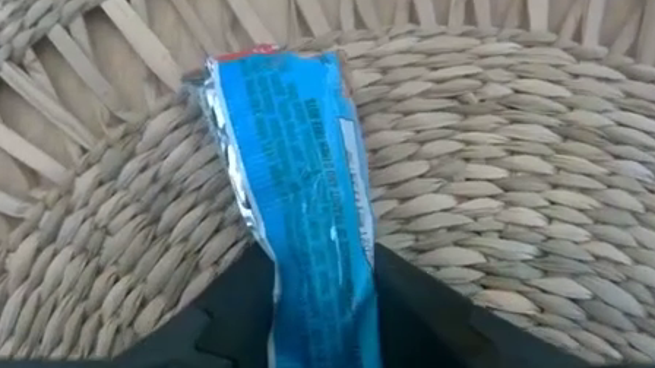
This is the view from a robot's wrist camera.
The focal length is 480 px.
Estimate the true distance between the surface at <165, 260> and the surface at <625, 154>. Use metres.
roughly 0.110 m
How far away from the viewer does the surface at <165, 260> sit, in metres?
roughly 0.106 m
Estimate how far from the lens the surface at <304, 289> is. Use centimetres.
roughly 8.7 cm
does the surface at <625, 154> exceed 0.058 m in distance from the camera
yes
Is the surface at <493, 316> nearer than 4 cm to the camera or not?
no
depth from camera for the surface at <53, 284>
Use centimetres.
roughly 10.1 cm
